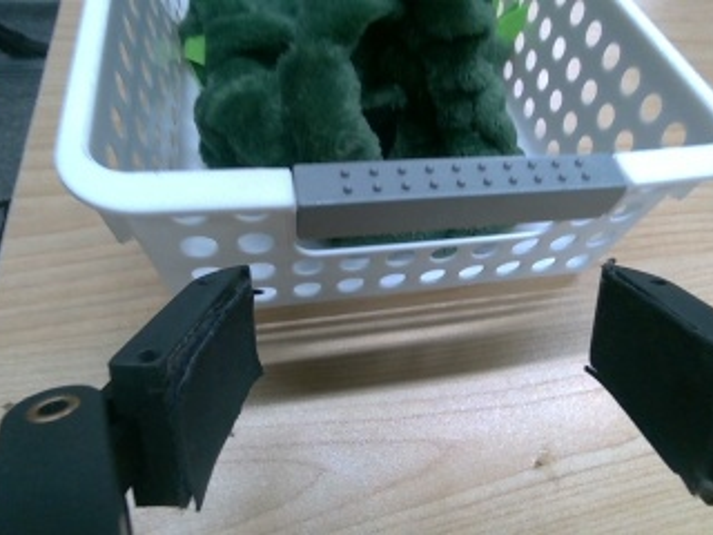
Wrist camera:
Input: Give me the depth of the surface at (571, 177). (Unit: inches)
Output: 4.4 in.
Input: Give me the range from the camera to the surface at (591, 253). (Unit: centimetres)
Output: 17.1 cm.
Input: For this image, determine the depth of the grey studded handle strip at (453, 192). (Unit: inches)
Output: 4.2 in.
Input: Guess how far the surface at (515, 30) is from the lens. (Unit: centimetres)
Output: 22.0 cm.
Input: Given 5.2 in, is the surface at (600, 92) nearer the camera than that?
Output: No.
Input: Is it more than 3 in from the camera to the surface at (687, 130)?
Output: Yes.
